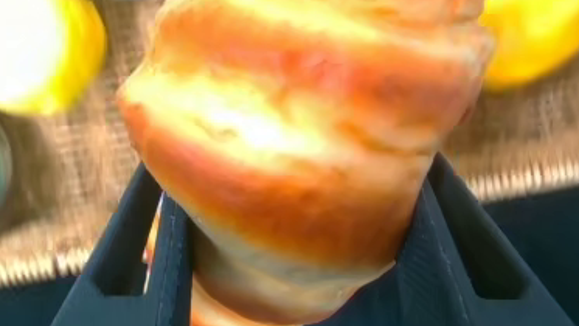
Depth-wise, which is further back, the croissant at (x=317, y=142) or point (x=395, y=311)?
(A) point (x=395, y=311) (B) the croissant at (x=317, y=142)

A

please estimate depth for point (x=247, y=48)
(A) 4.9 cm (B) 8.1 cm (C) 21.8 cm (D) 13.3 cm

B

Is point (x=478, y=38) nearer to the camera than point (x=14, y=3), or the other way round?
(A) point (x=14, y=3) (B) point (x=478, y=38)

B

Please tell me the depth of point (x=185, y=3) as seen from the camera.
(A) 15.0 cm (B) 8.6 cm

B

